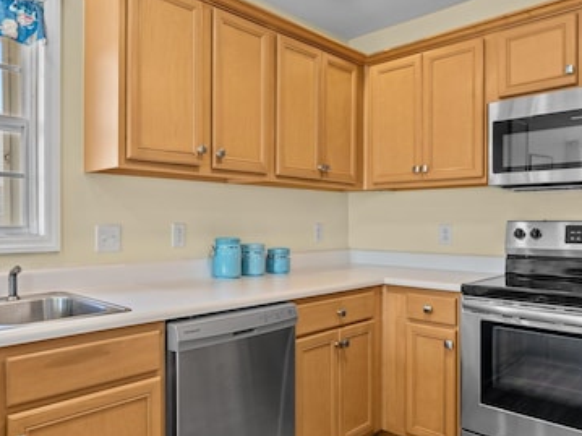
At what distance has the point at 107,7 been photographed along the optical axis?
197 centimetres

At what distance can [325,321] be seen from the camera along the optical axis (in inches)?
91.6

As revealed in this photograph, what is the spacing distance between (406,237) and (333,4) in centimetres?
155

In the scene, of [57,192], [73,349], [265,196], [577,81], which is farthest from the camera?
[265,196]

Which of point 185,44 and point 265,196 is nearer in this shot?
point 185,44

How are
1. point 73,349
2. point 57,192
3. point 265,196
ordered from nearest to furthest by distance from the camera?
point 73,349 < point 57,192 < point 265,196

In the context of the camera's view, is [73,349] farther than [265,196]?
No

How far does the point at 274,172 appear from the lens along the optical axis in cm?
260

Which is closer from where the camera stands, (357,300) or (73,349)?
(73,349)

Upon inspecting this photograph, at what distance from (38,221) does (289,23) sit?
1.63m

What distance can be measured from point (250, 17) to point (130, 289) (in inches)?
56.8

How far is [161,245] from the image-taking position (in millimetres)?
2408

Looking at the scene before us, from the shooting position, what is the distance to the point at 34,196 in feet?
6.53

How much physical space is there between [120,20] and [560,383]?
2.34 metres

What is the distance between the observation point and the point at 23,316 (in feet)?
5.69

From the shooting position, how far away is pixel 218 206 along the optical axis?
2.72m

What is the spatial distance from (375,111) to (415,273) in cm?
104

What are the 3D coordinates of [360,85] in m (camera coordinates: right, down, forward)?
(0.42, -0.85, 3.23)

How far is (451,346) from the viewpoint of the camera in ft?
8.18

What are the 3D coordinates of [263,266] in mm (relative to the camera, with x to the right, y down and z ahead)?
(-165, 271, 2717)

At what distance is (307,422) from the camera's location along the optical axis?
2.25 meters

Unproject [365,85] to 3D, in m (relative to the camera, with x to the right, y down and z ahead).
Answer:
(0.46, -0.85, 3.25)

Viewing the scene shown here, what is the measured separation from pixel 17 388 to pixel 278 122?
1.80m
